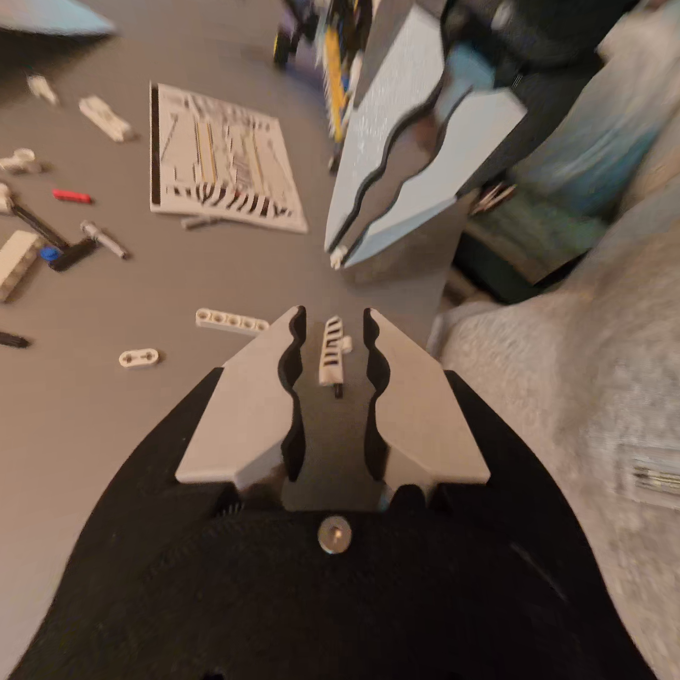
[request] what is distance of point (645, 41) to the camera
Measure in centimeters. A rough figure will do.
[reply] 19
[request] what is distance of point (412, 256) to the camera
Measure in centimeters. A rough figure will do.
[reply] 27
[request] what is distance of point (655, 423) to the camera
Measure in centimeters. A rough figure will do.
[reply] 13
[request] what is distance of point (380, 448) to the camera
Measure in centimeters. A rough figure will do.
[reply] 7
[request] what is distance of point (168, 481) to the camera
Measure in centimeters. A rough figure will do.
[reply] 6
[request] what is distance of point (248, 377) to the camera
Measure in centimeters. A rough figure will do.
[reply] 9
